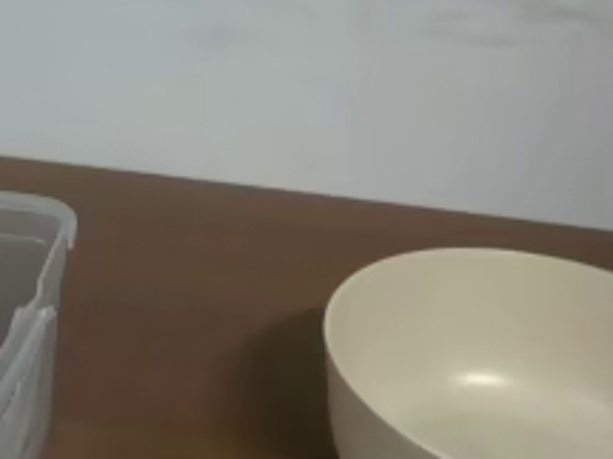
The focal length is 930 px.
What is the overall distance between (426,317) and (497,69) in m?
0.232

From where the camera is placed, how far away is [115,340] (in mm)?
444

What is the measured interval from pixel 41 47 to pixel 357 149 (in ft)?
0.718

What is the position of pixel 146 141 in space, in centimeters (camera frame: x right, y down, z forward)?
(-11.0, -6.0, 62.4)

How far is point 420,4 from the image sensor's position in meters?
0.583

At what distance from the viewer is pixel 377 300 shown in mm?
398

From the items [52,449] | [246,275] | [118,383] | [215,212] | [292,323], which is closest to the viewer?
[52,449]

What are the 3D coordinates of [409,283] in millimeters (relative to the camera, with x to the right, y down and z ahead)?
(42, 24, 412)

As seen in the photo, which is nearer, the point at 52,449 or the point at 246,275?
the point at 52,449

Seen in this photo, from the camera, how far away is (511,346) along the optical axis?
0.436 metres

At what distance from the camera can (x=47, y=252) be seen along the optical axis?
337 mm

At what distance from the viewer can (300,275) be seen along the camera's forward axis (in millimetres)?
532

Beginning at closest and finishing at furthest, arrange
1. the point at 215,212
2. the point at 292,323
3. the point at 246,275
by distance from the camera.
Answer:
the point at 292,323 < the point at 246,275 < the point at 215,212

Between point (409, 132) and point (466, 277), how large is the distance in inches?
8.27

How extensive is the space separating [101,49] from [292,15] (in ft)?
0.410

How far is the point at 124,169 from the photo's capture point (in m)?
0.633

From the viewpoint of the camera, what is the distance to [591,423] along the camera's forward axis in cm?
42.2

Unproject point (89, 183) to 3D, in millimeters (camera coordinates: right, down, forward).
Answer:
(-147, -31, 611)

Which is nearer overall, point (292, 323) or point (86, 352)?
point (86, 352)

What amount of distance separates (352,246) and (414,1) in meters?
0.152

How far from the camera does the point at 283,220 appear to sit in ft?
1.946

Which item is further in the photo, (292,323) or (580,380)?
(292,323)

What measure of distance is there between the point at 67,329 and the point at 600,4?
36.3 cm
